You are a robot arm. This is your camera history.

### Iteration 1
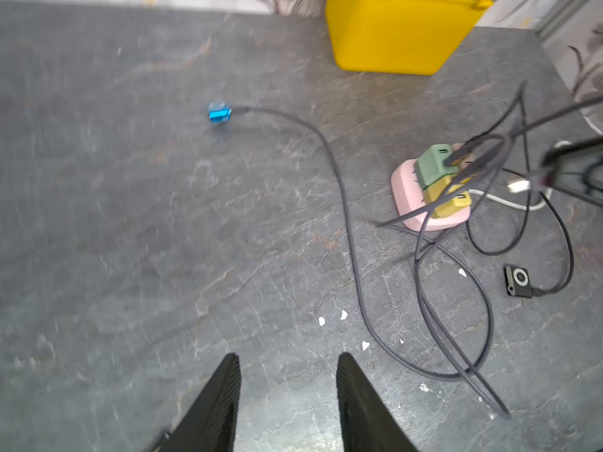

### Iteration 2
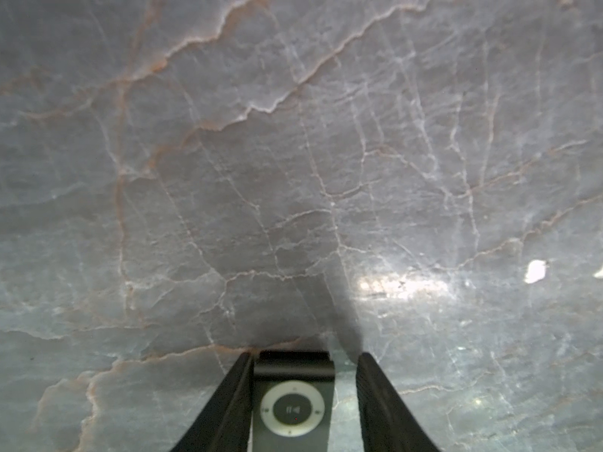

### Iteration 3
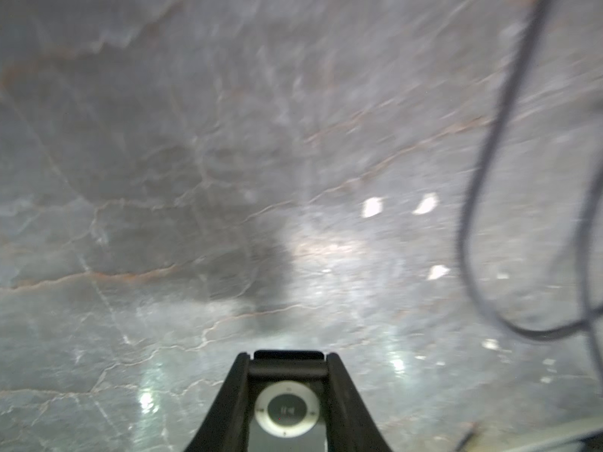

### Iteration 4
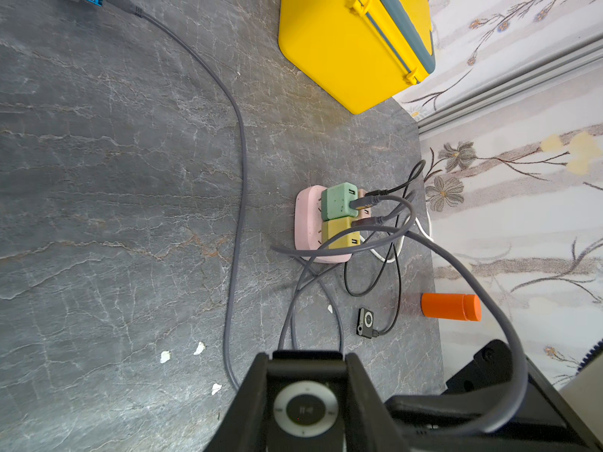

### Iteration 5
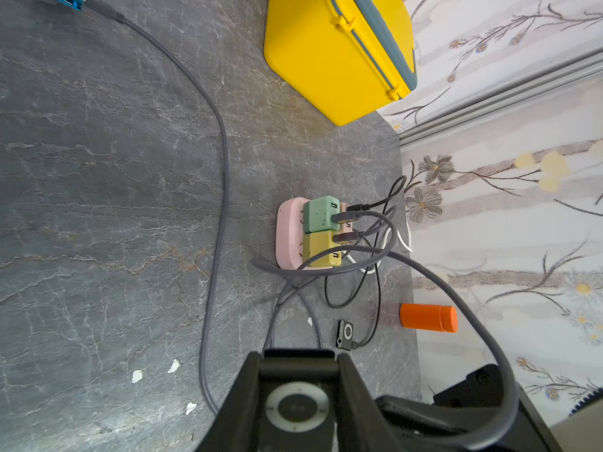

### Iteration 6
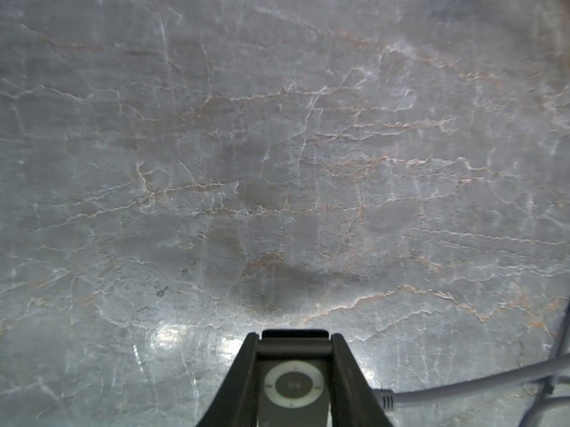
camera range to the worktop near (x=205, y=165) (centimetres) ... 12.7
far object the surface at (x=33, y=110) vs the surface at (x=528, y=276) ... surface at (x=528, y=276)
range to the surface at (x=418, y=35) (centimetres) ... 14.1
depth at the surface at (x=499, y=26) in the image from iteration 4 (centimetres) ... 52.8
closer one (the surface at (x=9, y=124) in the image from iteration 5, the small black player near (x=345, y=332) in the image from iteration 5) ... surface at (x=9, y=124) in the image from iteration 5
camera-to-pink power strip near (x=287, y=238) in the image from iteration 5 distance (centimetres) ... 33.1
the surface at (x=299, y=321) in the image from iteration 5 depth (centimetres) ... 36.1
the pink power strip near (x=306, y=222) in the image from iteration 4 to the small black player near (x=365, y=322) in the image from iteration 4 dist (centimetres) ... 20.4
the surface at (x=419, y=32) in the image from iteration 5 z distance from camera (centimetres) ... 52.4
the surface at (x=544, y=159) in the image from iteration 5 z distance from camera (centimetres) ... 61.8
